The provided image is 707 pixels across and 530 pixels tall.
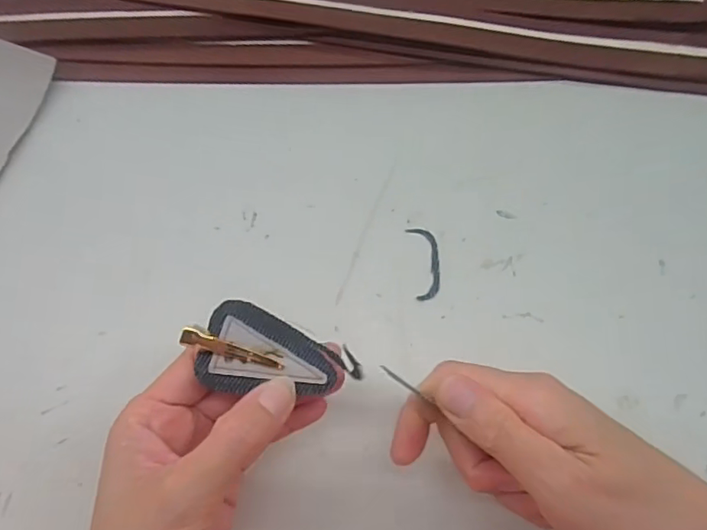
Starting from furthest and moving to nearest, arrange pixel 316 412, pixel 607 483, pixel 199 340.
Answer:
1. pixel 316 412
2. pixel 199 340
3. pixel 607 483

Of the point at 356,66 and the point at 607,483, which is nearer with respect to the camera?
the point at 607,483

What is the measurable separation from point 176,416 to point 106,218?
0.154m

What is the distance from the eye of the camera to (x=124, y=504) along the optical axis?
21.6 centimetres

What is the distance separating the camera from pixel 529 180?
336 millimetres

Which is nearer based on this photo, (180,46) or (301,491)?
(301,491)

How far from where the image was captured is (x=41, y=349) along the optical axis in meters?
0.308

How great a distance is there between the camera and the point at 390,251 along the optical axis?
1.054ft

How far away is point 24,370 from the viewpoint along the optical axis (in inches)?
12.04

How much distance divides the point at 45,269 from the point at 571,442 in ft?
0.967

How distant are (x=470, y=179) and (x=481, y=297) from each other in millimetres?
76

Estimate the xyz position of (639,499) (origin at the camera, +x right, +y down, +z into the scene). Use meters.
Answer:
(0.104, 0.085, 0.195)

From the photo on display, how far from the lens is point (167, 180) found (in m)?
0.346

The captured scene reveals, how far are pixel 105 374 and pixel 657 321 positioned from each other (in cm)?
31.3

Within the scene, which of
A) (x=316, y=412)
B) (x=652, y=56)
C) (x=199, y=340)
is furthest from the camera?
(x=652, y=56)

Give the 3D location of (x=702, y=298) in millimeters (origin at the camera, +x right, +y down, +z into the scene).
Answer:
(202, 19, 306)

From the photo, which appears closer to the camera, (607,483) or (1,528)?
(607,483)

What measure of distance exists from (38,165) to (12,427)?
6.15 inches

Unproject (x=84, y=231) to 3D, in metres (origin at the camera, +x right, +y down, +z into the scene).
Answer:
(-0.161, -0.021, 0.330)

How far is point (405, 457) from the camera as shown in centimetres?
24.7

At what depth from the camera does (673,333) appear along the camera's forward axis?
0.302 metres

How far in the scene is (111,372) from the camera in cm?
30.6

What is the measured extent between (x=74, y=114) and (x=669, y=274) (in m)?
0.383
